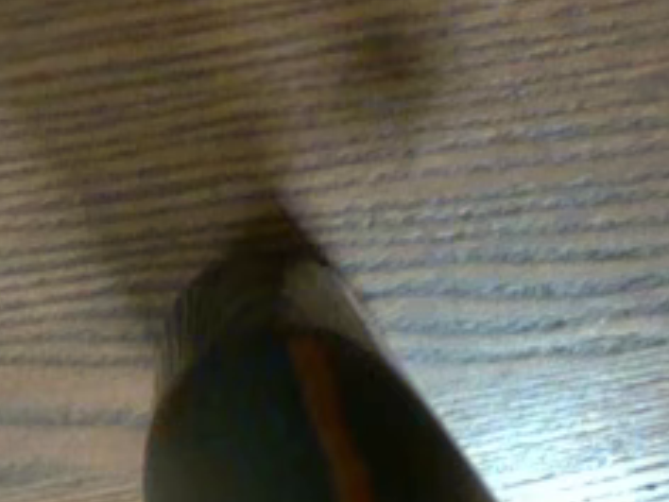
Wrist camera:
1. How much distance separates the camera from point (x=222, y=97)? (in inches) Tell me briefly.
The image puts point (x=222, y=97) at a depth of 5.7 inches.
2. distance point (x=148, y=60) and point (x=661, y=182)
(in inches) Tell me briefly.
From point (x=148, y=60) to point (x=661, y=182) it is 3.4 inches.
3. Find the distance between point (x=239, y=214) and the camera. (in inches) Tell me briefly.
The depth of point (x=239, y=214) is 5.9 inches.
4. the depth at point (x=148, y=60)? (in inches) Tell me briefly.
Looking through the camera, point (x=148, y=60) is about 5.6 inches away.
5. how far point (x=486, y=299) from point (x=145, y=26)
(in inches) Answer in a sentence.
Measured point to point, point (x=486, y=299) and point (x=145, y=26) are 2.8 inches apart.
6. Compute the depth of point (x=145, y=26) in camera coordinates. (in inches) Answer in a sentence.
In this image, the depth of point (x=145, y=26) is roughly 5.5 inches.
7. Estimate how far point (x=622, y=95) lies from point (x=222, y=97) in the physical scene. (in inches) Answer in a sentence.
The direct distance between point (x=222, y=97) and point (x=622, y=95) works out to 2.6 inches.
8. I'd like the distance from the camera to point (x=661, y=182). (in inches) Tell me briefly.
The distance from the camera to point (x=661, y=182) is 6.2 inches.
